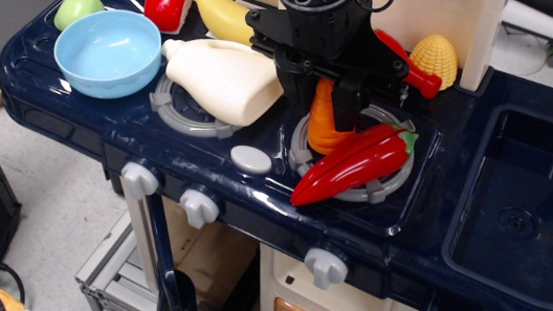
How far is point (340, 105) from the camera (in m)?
0.367
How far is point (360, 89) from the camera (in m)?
0.355
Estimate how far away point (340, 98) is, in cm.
36.2
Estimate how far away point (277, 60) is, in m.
0.371
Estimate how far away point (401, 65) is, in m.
0.339
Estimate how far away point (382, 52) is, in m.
0.346
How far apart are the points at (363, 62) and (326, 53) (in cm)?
2.1
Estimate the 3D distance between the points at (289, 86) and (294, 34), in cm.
4.7
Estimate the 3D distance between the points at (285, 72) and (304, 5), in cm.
7.1
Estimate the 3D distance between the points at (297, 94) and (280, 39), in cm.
4.4
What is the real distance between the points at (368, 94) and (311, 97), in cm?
5.7
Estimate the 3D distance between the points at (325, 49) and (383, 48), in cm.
3.3
